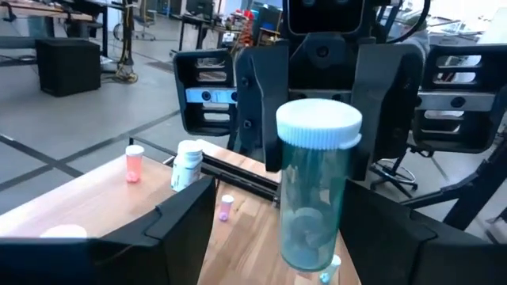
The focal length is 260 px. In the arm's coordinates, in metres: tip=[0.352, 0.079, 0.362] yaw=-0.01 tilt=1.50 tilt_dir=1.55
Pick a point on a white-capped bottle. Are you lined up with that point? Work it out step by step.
White-capped bottle: pixel (187, 163)
Going straight down, the gripper lands: below the image
Offset right in the image ≈ -0.087 m
Offset up in the image ≈ 0.278 m
Image right, in the arm's axes = (cos(yaw), sin(yaw)) = (cos(-0.01), sin(-0.01)) = (1.000, -0.010)
Image up, in the arm's axes = (-sin(yaw), cos(yaw)) = (0.010, 1.000)
Move = offset right · image right + offset up · image up = -0.087 · (1.000, -0.010) + 0.278 · (0.010, 1.000) = (-0.084, 0.279) m
New position = tip + move = (0.352, 0.079) + (-0.084, 0.279) = (0.268, 0.358) m
Length of the move = √((-0.084)² + 0.279²) = 0.291 m
Lined up (within 0.02 m)? 0.291 ≥ 0.02, so no
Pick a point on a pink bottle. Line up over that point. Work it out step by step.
Pink bottle: pixel (135, 150)
Going straight down, the gripper lands: below the image
Offset right in the image ≈ -0.176 m
Offset up in the image ≈ 0.285 m
Image right, in the arm's axes = (cos(yaw), sin(yaw)) = (cos(-0.01), sin(-0.01)) = (1.000, -0.010)
Image up, in the arm's axes = (-sin(yaw), cos(yaw)) = (0.010, 1.000)
Move = offset right · image right + offset up · image up = -0.176 · (1.000, -0.010) + 0.285 · (0.010, 1.000) = (-0.173, 0.287) m
New position = tip + move = (0.352, 0.079) + (-0.173, 0.287) = (0.179, 0.366) m
Length of the move = √((-0.173)² + 0.287²) = 0.335 m
Lined up before moving (within 0.02 m)? 0.335 ≥ 0.02, so no
